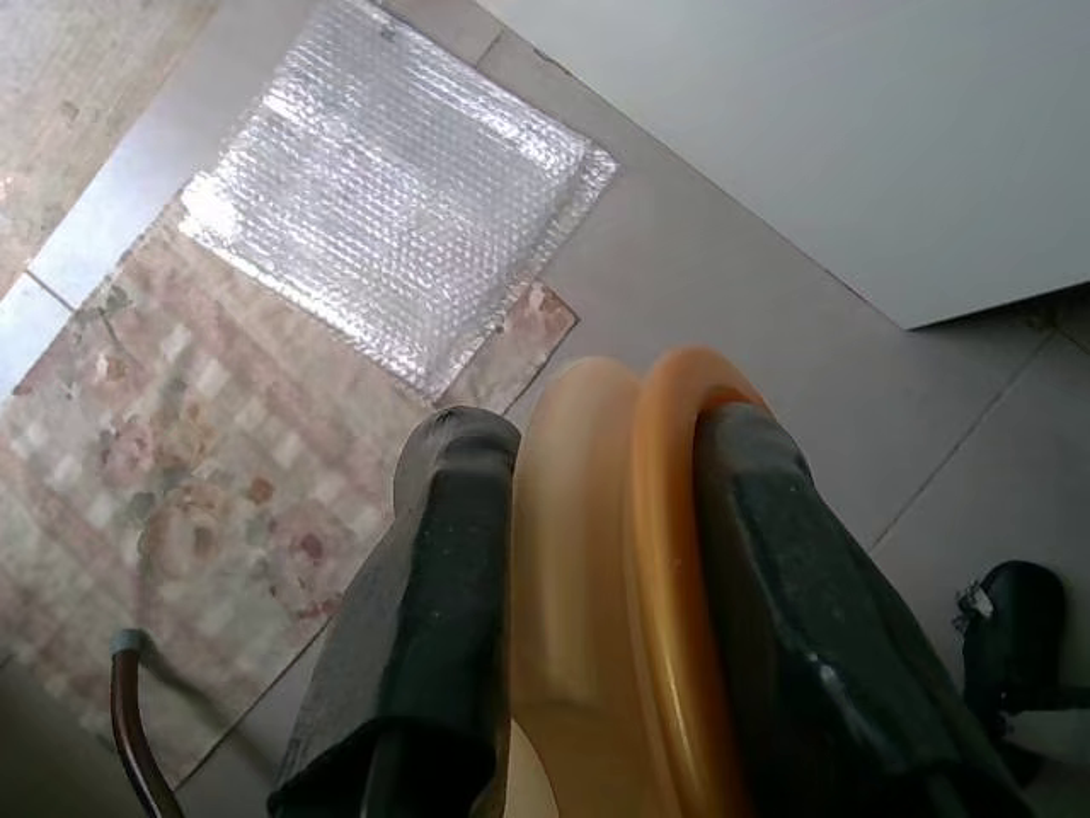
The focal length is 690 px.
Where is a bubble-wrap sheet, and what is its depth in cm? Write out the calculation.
Location: (401, 190)
Endpoints: (259, 102), (516, 275)
Span in the image = √((516 - 259)² + (275 - 102)²) = 310 px
Physical span ≈ 31.3 cm
Distance = focal length × physical span / span in the image = 690 × 31.3 / 310 = 69.7 cm
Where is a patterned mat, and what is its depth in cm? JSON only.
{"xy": [154, 462], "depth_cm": 69.9}
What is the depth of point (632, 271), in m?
0.656
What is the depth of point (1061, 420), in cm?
63.5
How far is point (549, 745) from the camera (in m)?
0.072
